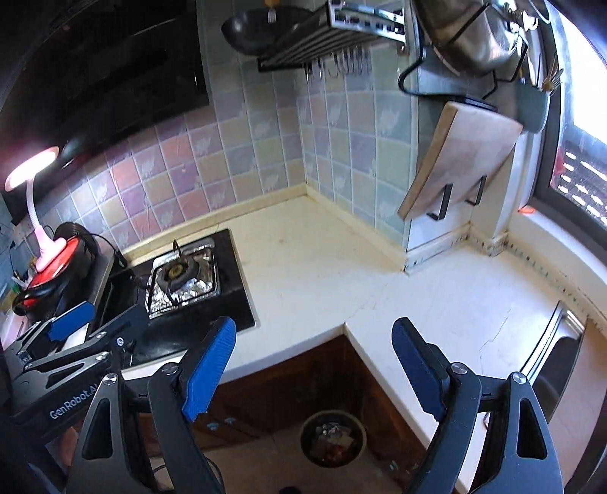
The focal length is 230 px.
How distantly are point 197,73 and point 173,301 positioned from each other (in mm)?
597

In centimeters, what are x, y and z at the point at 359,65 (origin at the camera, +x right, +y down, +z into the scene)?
(9.5, -39.8, 35.1)

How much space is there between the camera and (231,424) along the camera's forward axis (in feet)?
1.918

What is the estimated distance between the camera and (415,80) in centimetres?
26.8

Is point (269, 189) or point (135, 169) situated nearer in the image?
point (135, 169)

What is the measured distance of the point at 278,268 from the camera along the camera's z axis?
0.549 meters

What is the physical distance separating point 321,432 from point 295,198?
36.86 inches

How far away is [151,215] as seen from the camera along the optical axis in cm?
64.3

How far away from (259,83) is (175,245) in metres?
0.558

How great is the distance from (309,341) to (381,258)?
0.260 metres

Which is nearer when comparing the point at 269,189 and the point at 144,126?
the point at 144,126

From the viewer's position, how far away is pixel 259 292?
0.498m

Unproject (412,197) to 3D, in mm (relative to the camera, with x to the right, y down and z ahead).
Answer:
(162, -101, 348)

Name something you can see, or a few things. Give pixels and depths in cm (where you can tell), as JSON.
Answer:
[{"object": "cutting board", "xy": [455, 160], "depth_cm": 29.2}, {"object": "steel sink", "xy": [558, 357]}]

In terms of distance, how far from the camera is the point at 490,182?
429mm

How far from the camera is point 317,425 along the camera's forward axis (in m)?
0.773

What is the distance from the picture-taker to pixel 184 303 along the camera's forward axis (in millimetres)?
470

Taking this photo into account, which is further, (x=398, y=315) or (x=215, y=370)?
(x=398, y=315)
